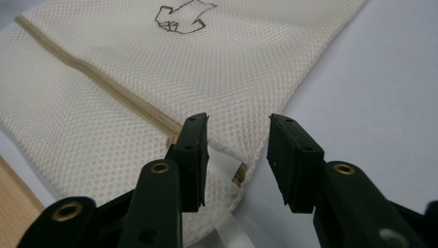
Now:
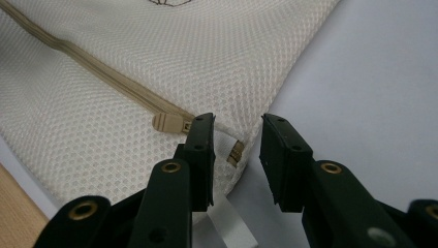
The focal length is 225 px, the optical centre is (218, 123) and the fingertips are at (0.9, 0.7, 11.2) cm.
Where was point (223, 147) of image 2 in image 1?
[229, 168]
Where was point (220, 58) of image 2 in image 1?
[227, 87]
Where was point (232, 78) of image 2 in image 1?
[238, 106]
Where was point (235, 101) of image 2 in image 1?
[240, 128]
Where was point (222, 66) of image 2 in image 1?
[229, 95]
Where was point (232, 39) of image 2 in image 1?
[238, 70]
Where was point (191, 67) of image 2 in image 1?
[201, 94]
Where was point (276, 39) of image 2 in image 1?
[277, 73]
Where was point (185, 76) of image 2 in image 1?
[196, 103]
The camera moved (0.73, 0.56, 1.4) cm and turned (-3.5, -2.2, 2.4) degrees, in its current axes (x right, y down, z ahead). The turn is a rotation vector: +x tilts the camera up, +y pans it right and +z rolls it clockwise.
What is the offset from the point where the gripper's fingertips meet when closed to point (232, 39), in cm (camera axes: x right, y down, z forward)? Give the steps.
Same point in image 1: (238, 70)
Lens distortion: small
With the camera's turn undone = (238, 70) rotated by (3.5, 2.2, -2.4) degrees = (245, 54)
Parallax in y = 54 - 39 = 15 px
Pixels from centre = 54 - 123 = -69 px
Depth = (focal length · move down - pixels from centre · move ahead) / parallax = (225 · 0.56 - (-69) · 1.4) / 15 = (126 - (-96.6)) / 15 = 222.6 / 15 = 14.8 cm
Right of the camera = (x - centre x) · depth / focal length = (232 - 218) · 14.8 / 225 = 0.9 cm
Down from the camera = (y - centre y) · depth / focal length = (39 - 123) · 14.8 / 225 = -5.5 cm
From the fingertips = (right, down, depth) - fingertips = (0.9, -5.5, 14.8) - (0.9, 0.7, 11.2) = (0.0, -6.2, 3.6) cm
Between the fingers? no
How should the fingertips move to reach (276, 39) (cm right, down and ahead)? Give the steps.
Same point in image 1: (277, 73)
Lens distortion: small
With the camera's turn undone = (277, 73) rotated by (3.5, 2.2, -2.4) degrees = (285, 55)
Parallax in y = 55 - 39 = 16 px
Pixels from centre = 55 - 123 = -68 px
Depth = (focal length · move down - pixels from centre · move ahead) / parallax = (225 · 0.56 - (-68) · 1.4) / 16 = (126 - (-95.2)) / 16 = 221.2 / 16 = 13.8 cm
Right of the camera = (x - centre x) · depth / focal length = (276 - 218) · 13.8 / 225 = 3.6 cm
Down from the camera = (y - centre y) · depth / focal length = (39 - 123) · 13.8 / 225 = -5.2 cm
From the fingertips = (right, down, depth) - fingertips = (3.6, -5.2, 13.8) - (0.9, 0.7, 11.2) = (2.7, -5.9, 2.6) cm
Between the fingers? no
